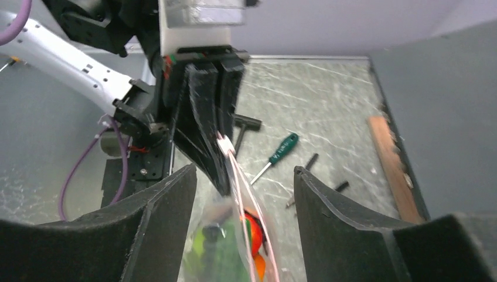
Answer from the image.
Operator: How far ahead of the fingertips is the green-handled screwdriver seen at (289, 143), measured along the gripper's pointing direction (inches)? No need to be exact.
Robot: 11 in.
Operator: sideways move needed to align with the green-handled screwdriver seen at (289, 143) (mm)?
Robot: Right: 83 mm.
